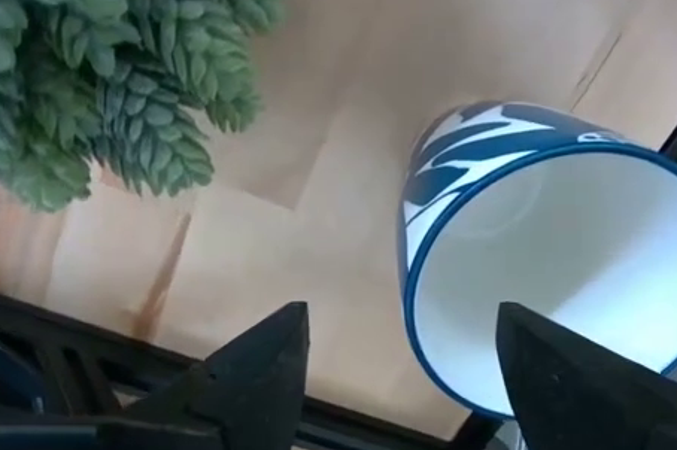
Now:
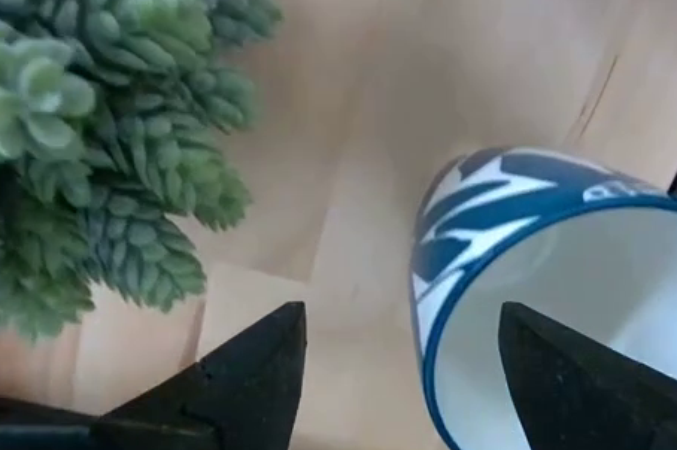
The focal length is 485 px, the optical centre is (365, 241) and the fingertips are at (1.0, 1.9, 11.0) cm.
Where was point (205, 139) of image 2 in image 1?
[231, 31]
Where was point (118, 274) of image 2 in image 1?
[131, 151]
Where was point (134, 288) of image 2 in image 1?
[146, 166]
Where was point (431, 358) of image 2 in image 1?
[413, 282]
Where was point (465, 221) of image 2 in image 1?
[465, 153]
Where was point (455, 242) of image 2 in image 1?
[453, 170]
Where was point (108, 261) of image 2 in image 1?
[122, 137]
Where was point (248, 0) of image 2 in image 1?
out of view
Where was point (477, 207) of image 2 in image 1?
[478, 142]
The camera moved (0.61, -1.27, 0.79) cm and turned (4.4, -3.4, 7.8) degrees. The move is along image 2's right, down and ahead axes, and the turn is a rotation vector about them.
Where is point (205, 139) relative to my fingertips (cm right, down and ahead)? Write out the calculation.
In image 1: (231, 31)
Lens distortion: small
Without the rotation = (231, 31) rotated by (-4.4, 3.4, -7.8) degrees = (241, 94)
Shift in y = 94 - 139 = -45 px
Pixels from centre = 94 - 241 = -147 px
Depth = (focal length * move down - pixels from centre * move ahead) / shift = (485 * (-1.27) - (-147) * 0.79) / (-45) = (-615.95 - (-116.13)) / (-45) = -499.82 / (-45) = 11.1 cm
Right of the camera = (x - centre x) * depth / focal length = (205 - 365) * 11.1 / 485 = -3.7 cm
Down from the camera = (y - centre y) * depth / focal length = (139 - 241) * 11.1 / 485 = -2.3 cm
Offset = (right, down, depth) - fingertips = (-3.7, -2.3, 11.1) - (1.0, 1.9, 11.0) = (-4.7, -4.2, 0.1) cm
If I closed now, would that point be between the fingertips? no
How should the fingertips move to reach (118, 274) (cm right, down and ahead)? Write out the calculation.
In image 1: (131, 151)
Lens distortion: small
Without the rotation = (131, 151) rotated by (-4.4, 3.4, -7.8) degrees = (160, 220)
Shift in y = 220 - 274 = -54 px
Pixels from centre = 220 - 241 = -21 px
Depth = (focal length * move down - pixels from centre * move ahead) / shift = (485 * (-1.27) - (-21) * 0.79) / (-54) = (-615.95 - (-16.59)) / (-54) = -599.36 / (-54) = 11.1 cm
Right of the camera = (x - centre x) * depth / focal length = (118 - 365) * 11.1 / 485 = -5.7 cm
Down from the camera = (y - centre y) * depth / focal length = (274 - 241) * 11.1 / 485 = 0.8 cm
Offset = (right, down, depth) - fingertips = (-5.7, 0.8, 11.1) - (1.0, 1.9, 11.0) = (-6.7, -1.1, 0.1) cm
If I closed now, would that point be between the fingertips? no
